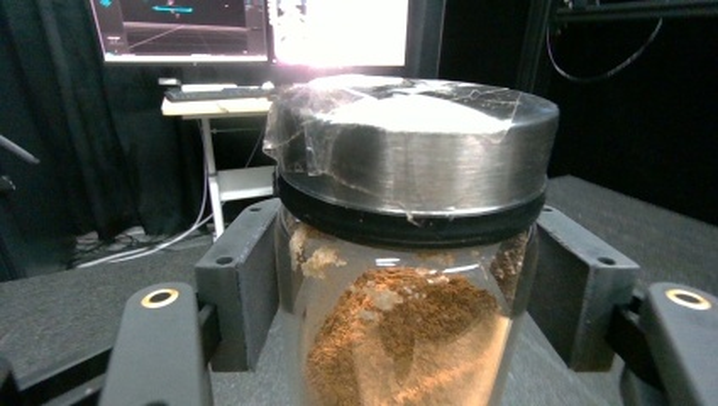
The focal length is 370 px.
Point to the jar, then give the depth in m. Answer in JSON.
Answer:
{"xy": [407, 254], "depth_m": 0.068}

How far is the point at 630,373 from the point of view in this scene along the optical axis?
0.225 feet

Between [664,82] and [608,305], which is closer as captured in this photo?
[608,305]

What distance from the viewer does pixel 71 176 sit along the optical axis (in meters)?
1.550

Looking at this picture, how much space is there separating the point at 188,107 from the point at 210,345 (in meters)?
1.297

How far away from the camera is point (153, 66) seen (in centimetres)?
152.1

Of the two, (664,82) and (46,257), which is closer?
(664,82)

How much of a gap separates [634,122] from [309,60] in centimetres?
123.1

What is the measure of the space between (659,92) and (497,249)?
42.45 inches

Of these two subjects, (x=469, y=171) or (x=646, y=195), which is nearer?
(x=469, y=171)

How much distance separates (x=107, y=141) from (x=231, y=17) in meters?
0.744

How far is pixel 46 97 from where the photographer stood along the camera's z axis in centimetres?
141.9

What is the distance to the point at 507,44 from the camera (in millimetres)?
1129

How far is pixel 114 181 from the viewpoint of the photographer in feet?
5.342

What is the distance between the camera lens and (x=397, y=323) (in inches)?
2.82

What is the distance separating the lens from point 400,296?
70mm

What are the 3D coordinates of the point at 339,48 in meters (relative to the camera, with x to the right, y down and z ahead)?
(-0.090, -0.703, 1.653)

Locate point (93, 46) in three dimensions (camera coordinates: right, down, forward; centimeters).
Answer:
(-103.5, -61.4, 142.1)
